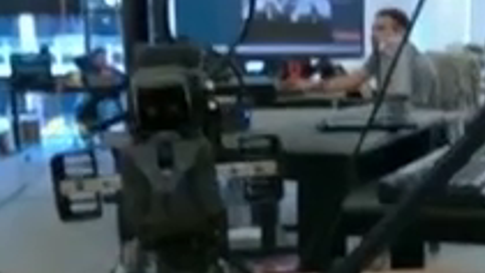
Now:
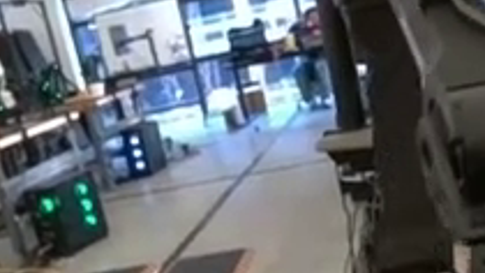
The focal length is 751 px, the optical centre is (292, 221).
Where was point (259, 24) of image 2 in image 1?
[46, 53]
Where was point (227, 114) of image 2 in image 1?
out of view
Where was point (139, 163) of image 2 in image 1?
out of view
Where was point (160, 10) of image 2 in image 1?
out of view
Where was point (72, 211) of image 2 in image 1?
out of view
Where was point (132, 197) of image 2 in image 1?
out of view
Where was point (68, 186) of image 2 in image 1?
out of view
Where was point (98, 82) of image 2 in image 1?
out of view
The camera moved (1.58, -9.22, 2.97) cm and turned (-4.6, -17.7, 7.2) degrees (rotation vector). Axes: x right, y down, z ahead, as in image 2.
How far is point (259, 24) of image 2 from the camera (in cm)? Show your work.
In image 1: (46, 53)
Lens distortion: small
With the camera's turn undone = (46, 53) rotated by (4.6, 17.7, -7.2) degrees = (262, 16)
Shift in y = 16 - 24 = -8 px, too small to triangulate
Estimated depth ≈ 626.2 cm
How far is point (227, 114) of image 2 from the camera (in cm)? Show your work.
In image 1: out of view, so can't triangulate
Estimated depth ≈ 637.8 cm
